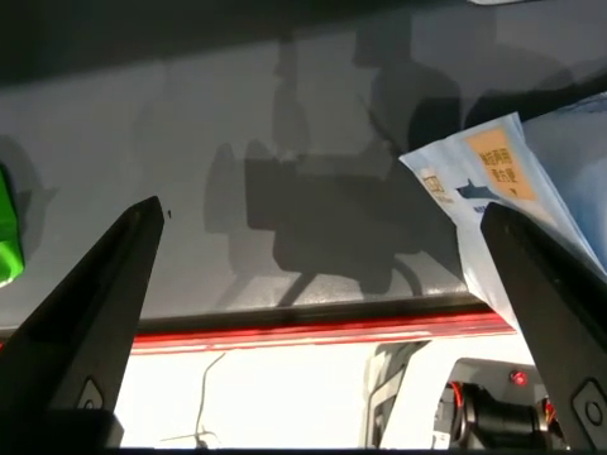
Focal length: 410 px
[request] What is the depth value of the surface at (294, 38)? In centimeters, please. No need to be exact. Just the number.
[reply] 20
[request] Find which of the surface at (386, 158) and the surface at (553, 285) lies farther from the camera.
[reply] surface at (386, 158)
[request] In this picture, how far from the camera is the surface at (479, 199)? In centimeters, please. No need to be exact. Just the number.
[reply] 14
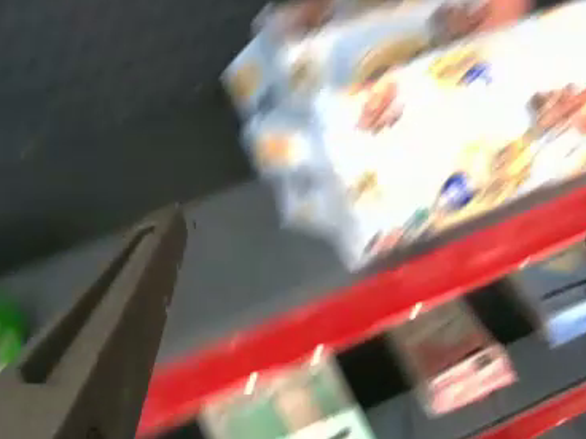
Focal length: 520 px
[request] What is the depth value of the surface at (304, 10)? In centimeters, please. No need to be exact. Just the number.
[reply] 41
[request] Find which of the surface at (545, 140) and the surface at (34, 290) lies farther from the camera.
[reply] surface at (34, 290)
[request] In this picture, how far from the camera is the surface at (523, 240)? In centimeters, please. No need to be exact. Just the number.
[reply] 35
